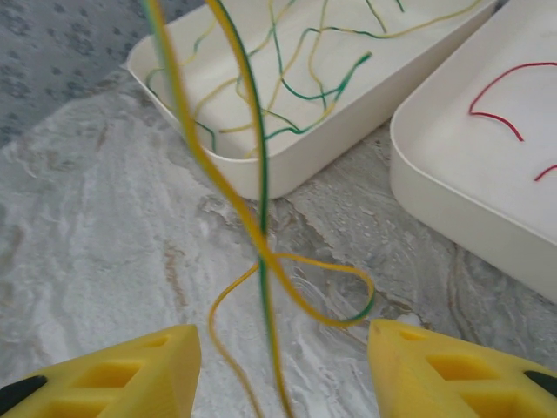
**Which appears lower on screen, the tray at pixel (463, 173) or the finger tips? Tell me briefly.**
In the image, the finger tips appear lower than the tray at pixel (463, 173).

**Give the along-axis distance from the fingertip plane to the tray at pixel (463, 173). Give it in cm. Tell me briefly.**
About 22.9 cm, forward only.

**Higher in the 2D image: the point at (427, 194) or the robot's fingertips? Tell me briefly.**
The point at (427, 194) is higher in the 2D image.

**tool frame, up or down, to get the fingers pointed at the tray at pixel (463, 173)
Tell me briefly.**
Shift down.

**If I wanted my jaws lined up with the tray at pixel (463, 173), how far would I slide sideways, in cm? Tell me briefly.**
About 17.1 cm right, I think.

